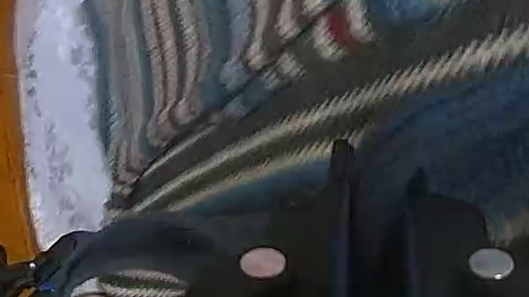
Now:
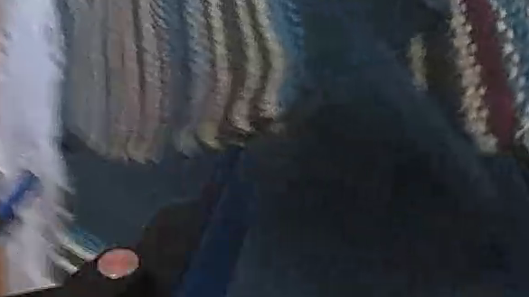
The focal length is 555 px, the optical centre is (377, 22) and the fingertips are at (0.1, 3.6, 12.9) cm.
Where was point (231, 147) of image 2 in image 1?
[278, 56]
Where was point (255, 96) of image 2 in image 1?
out of view
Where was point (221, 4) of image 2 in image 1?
out of view
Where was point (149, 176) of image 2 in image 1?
[195, 126]
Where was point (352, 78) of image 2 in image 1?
out of view
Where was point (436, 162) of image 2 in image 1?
out of view
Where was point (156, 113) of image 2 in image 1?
[197, 64]
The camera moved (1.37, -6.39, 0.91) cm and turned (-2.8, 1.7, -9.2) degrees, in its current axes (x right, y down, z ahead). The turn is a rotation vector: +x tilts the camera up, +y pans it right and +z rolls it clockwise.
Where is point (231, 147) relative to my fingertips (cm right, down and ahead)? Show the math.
In image 1: (278, 56)
Lens distortion: small
Corrected for the turn = (278, 56) rotated by (2.8, -1.7, 9.2) degrees = (259, 11)
Shift in y = 11 - 147 = -136 px
Pixels from centre = 11 - 22 = -11 px
Depth = (focal length * move down - pixels from centre * move ahead) / shift = (555 * (-6.39) - (-11) * 0.91) / (-136) = (-3546.45 - (-10.01)) / (-136) = -3536.44 / (-136) = 26.0 cm
Right of the camera ≈ -7.2 cm
Down from the camera ≈ 6.1 cm
Offset = (right, down, depth) - fingertips = (-7.2, 6.1, 26.0) - (0.1, 3.6, 12.9) = (-7.3, 2.5, 13.1) cm
Would closing now pinch that exact spot? no
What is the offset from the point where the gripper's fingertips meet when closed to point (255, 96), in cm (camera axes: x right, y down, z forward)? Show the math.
In image 1: out of view, so can't triangulate
Depth by eye ≈ 25.5 cm
Right of the camera = (x - centre x) * depth / focal length = (255 - 377) * 25.5 / 555 = -5.6 cm
Down from the camera = (y - centre y) * depth / focal length = (96 - 22) * 25.5 / 555 = 3.4 cm
Offset = (right, down, depth) - fingertips = (-5.6, 3.4, 25.5) - (0.1, 3.6, 12.9) = (-5.7, -0.2, 12.6) cm
Would closing now pinch that exact spot? no
